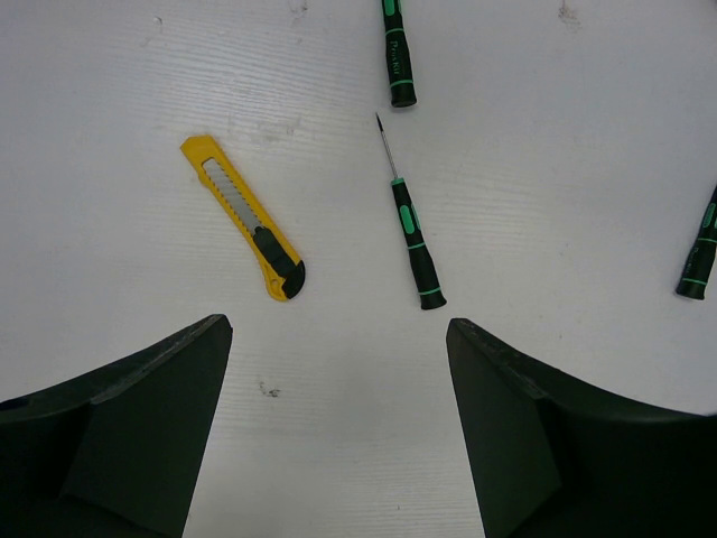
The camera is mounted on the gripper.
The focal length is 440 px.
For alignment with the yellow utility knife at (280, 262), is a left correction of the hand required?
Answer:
Yep
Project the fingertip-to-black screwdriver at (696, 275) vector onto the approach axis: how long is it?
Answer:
Still 142 millimetres.
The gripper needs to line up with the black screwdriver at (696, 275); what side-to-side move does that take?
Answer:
Around 281 millimetres to the right.
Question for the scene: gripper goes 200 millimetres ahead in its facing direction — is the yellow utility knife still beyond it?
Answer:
Nope
